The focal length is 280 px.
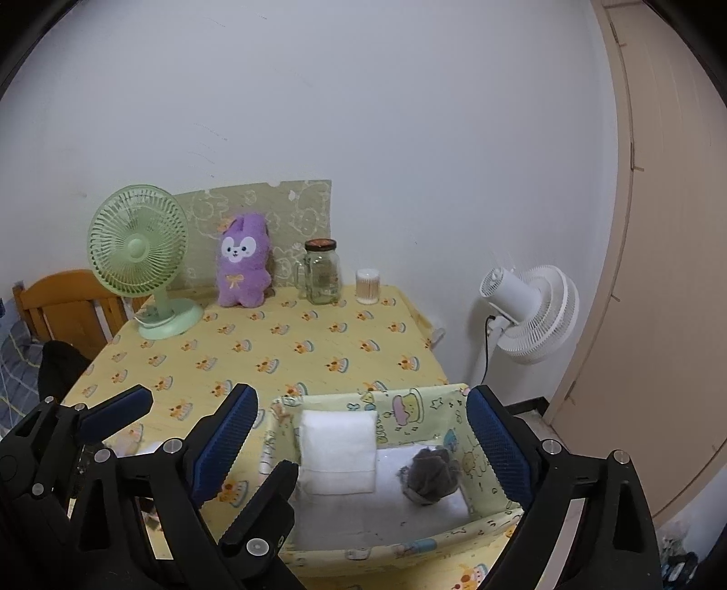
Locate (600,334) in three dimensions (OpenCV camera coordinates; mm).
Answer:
(959, 92, 817)

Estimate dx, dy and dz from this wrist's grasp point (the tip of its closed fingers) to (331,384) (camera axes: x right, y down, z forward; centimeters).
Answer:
(-4.5, 7.2, 27.6)

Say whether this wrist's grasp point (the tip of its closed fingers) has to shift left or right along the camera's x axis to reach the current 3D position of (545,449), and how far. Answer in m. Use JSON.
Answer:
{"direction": "right", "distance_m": 0.056}

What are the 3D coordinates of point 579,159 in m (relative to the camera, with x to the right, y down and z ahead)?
(0.733, -0.514, 0.621)

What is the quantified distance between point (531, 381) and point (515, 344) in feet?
1.950

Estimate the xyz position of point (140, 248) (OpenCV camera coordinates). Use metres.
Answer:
(-0.384, -0.109, 0.365)

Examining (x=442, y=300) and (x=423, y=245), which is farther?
(x=442, y=300)

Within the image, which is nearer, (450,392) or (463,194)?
(450,392)

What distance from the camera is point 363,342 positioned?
504 millimetres

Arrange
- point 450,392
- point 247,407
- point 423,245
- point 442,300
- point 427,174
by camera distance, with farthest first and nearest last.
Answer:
1. point 442,300
2. point 423,245
3. point 427,174
4. point 450,392
5. point 247,407

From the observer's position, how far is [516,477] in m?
0.065

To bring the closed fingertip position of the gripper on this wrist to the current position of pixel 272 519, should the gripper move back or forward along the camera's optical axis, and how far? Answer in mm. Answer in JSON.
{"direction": "back", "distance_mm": 56}

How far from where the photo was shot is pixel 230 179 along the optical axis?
0.580 metres

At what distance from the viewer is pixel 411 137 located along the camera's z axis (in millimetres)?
588

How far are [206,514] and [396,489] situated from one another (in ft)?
0.672

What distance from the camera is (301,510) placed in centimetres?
21.9

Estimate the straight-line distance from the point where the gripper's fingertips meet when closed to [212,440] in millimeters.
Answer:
74

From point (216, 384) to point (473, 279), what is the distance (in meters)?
0.722

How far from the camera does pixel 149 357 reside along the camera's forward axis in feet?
1.384

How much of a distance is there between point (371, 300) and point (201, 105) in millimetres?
668

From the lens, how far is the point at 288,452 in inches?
8.94

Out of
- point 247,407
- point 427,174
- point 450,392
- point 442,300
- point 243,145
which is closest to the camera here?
point 247,407

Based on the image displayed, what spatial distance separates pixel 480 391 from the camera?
0.103 meters

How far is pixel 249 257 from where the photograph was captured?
0.587 m

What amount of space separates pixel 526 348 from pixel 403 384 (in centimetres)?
40.3

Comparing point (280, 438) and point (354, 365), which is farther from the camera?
point (354, 365)

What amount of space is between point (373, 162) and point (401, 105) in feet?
0.564
